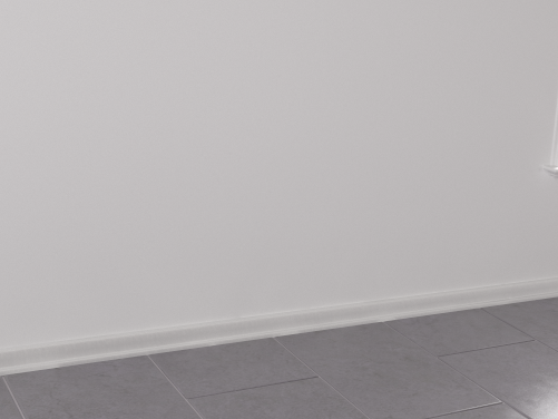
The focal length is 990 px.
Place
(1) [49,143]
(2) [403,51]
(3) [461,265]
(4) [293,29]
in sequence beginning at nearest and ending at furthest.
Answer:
(1) [49,143] < (4) [293,29] < (2) [403,51] < (3) [461,265]

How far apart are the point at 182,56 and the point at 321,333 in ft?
2.47

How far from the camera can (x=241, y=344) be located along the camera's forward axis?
2.30 m

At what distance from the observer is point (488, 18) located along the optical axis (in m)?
2.42

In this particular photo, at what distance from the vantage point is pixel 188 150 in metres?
2.16

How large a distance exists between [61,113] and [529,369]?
1.17 m

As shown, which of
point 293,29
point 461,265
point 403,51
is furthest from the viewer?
point 461,265

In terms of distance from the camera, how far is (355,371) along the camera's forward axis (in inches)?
86.2

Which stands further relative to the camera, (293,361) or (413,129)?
(413,129)

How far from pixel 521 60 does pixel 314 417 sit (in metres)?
1.10

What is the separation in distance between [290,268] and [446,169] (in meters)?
0.48

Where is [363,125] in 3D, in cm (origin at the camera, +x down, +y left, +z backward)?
(-20, -20, -234)

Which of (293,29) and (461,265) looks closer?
(293,29)

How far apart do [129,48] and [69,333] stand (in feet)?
2.01

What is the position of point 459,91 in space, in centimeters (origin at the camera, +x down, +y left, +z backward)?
(-29, -45, -244)

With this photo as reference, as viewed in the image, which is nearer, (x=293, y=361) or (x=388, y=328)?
(x=293, y=361)

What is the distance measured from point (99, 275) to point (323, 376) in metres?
0.52

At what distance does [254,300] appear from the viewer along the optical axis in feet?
7.66

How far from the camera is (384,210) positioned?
243 cm

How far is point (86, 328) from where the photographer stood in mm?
2167

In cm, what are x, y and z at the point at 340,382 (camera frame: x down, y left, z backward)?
(37, -13, -213)

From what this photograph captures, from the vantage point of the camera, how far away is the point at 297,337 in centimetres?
237

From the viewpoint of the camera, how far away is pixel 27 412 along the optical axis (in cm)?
194
